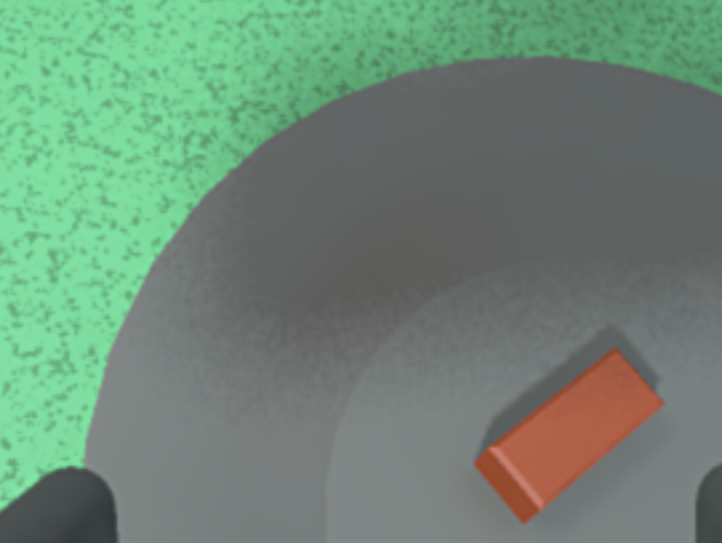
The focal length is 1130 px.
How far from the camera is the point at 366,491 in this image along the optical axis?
0.261m

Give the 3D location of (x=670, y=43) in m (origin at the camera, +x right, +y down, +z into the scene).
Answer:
(0.095, -0.070, 0.346)

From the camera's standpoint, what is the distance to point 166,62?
1.014ft

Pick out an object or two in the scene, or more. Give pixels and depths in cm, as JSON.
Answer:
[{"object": "block", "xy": [568, 435], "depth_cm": 25.9}]

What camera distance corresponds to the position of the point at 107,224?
0.285 metres

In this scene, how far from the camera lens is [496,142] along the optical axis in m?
0.299

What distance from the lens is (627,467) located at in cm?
27.5

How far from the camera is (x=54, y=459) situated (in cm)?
25.7

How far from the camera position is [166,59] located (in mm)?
310

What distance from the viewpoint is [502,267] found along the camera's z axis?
29.4 cm
